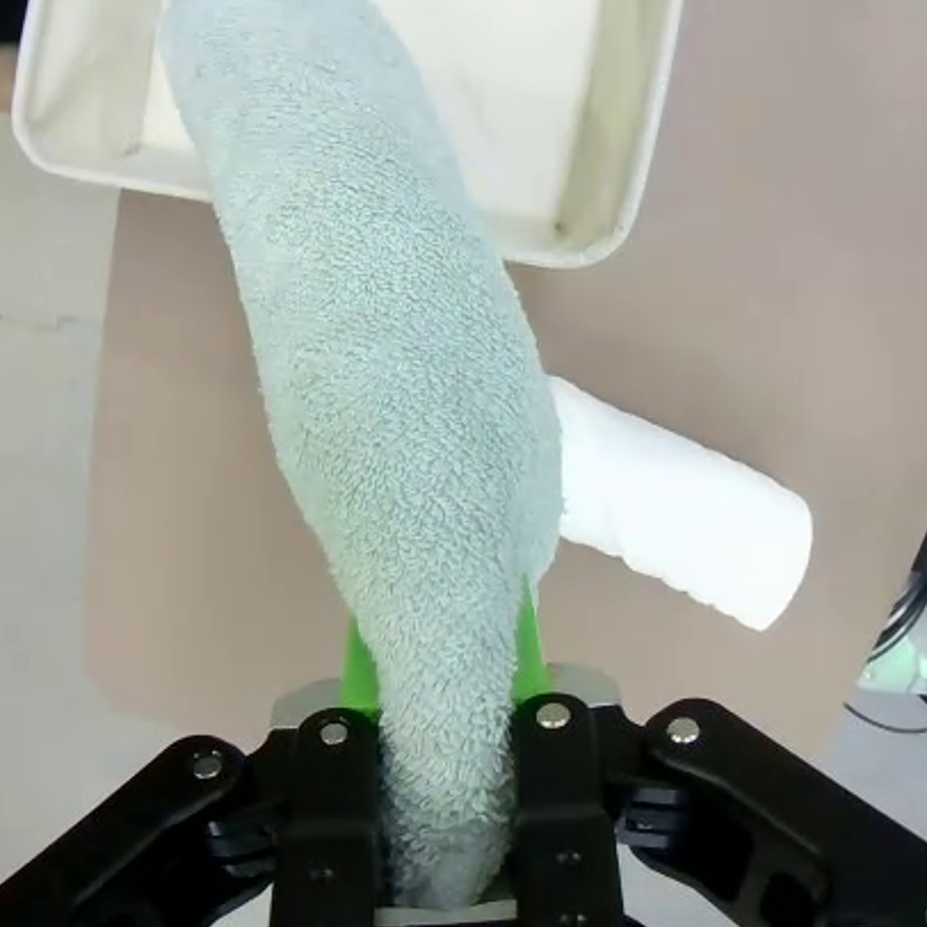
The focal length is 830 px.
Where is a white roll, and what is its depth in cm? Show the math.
Position in the image: (702, 524)
Edge pixels: (632, 570), (693, 444)
Size in pixels = √((693 - 632)² + (570 - 444)²) = 140 px
Real size ≈ 8.1 cm
Distance from the camera = focal length × real size / size in pixels = 830 × 8.1 / 140 = 48.0 cm
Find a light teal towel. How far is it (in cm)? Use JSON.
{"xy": [412, 421], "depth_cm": 13.4}
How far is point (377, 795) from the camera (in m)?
0.096
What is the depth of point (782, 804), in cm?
8.5
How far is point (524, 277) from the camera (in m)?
0.481
